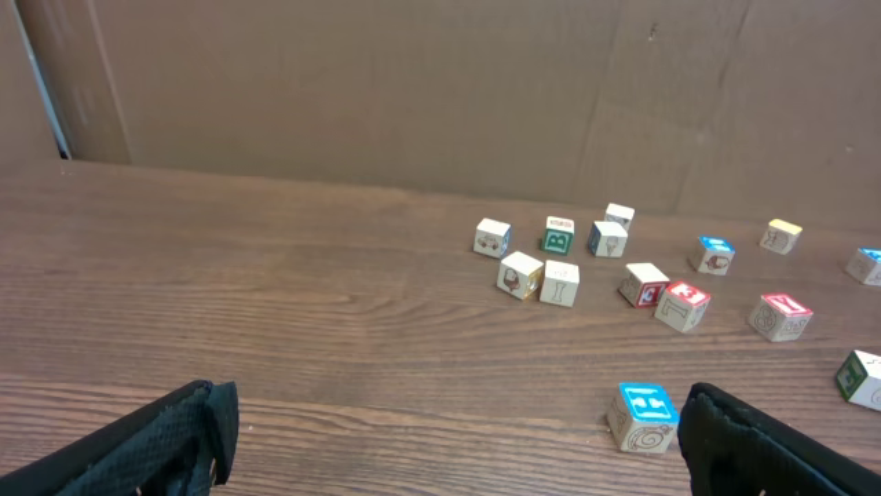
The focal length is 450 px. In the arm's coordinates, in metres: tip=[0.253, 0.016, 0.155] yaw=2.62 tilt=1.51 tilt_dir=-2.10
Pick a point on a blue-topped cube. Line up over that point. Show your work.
Blue-topped cube: at (643, 412)
Spot straight below the gripper: below the image
Error right in the image ≈ 0.140 m
Error up in the image ≈ 0.127 m
Image right, in the arm's axes = (cos(yaw), sin(yaw)) = (cos(2.62), sin(2.62)) = (-0.867, 0.498)
Image up, in the arm's axes = (-sin(yaw), cos(yaw)) = (-0.498, -0.867)
Move = error right × image right + error up × image up = 0.140 × (-0.867, 0.498) + 0.127 × (-0.498, -0.867) = (-0.185, -0.040) m
Goal = tip + move = (0.253, 0.016) + (-0.185, -0.040) = (0.068, -0.024) m
Length of the move = √((-0.185)² + (-0.040)²) = 0.189 m
Lined up before moving (within 0.02 m)? 0.189 ≥ 0.02, so no
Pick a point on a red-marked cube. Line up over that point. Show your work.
Red-marked cube: at (682, 303)
Spot straight below the gripper: below the image
Error right in the image ≈ 0.225 m
Error up in the image ≈ 0.253 m
Image right, in the arm's axes = (cos(yaw), sin(yaw)) = (cos(2.62), sin(2.62)) = (-0.867, 0.498)
Image up, in the arm's axes = (-sin(yaw), cos(yaw)) = (-0.498, -0.867)
Move = error right × image right + error up × image up = 0.225 × (-0.867, 0.498) + 0.253 × (-0.498, -0.867) = (-0.321, -0.107) m
Goal = tip + move = (0.253, 0.016) + (-0.321, -0.107) = (-0.068, -0.091) m
Length of the move = √((-0.321)² + (-0.107)²) = 0.338 m
Lined up before moving (within 0.02 m)? 0.338 ≥ 0.02, so no
